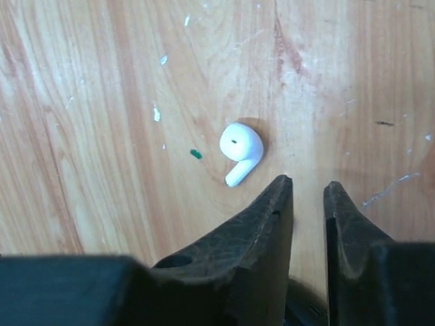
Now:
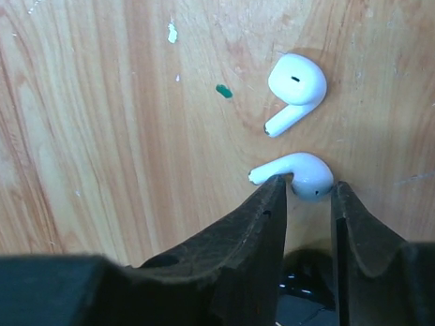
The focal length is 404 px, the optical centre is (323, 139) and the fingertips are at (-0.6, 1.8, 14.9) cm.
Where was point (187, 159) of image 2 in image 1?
[177, 208]
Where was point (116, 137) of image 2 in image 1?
[126, 193]
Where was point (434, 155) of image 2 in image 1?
[358, 194]
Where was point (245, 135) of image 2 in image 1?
[214, 187]
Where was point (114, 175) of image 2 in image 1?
[127, 224]
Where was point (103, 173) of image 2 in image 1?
[119, 223]
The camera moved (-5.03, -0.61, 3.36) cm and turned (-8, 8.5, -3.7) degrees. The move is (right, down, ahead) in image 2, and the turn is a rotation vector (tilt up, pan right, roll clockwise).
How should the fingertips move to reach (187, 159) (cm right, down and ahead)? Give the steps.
In image 1: (177, 208)
Lens distortion: small
With the camera's turn undone = (177, 208) rotated by (8, -8.5, 3.7) degrees = (105, 142)
Disparity in x = 105 - 187 = -82 px
Pixels from centre = 105 - 323 = -218 px
Depth = (focal length × move right - pixels from centre × move ahead) / disparity = (404 × (-5.03) - (-218) × 3.36) / (-82) = (-2032.12 - (-732.48)) / (-82) = -1299.64 / (-82) = 15.8 cm
Right of the camera = (x - centre x) × depth / focal length = (187 - 323) × 15.8 / 404 = -5.3 cm
Down from the camera = (y - centre y) × depth / focal length = (159 - 139) × 15.8 / 404 = 0.8 cm
Offset = (right, down, depth) - fingertips = (-5.3, 0.8, 15.8) - (-0.6, 1.8, 14.9) = (-4.7, -1.0, 0.9) cm
Between the fingers? maybe
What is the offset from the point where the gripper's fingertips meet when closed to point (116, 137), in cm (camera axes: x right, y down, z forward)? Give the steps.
In image 1: (126, 193)
Lens distortion: small
With the camera's turn undone = (126, 193) rotated by (8, -8.5, 3.7) degrees = (46, 123)
Disparity in x = 46 - 116 = -70 px
Pixels from centre = 46 - 323 = -277 px
Depth = (focal length × move right - pixels from centre × move ahead) / disparity = (404 × (-5.03) - (-277) × 3.36) / (-70) = (-2032.12 - (-930.72)) / (-70) = -1101.4 / (-70) = 15.7 cm
Right of the camera = (x - centre x) × depth / focal length = (116 - 323) × 15.7 / 404 = -8.0 cm
Down from the camera = (y - centre y) × depth / focal length = (137 - 139) × 15.7 / 404 = -0.1 cm
Offset = (right, down, depth) - fingertips = (-8.0, -0.1, 15.7) - (-0.6, 1.8, 14.9) = (-7.4, -1.9, 0.8) cm
Between the fingers? no
